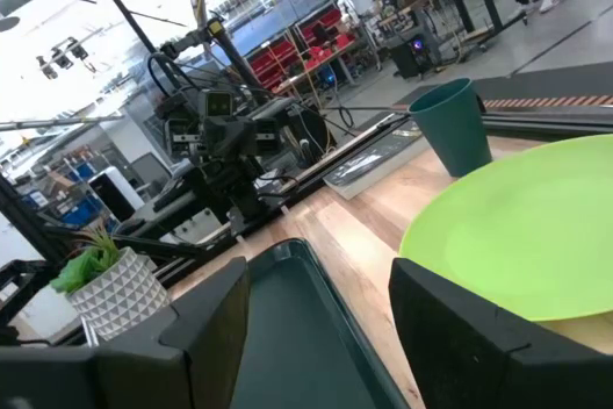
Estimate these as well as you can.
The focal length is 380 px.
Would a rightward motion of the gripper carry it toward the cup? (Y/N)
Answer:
Y
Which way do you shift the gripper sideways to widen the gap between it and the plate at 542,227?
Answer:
Left
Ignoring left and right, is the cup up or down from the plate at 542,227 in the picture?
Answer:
Up
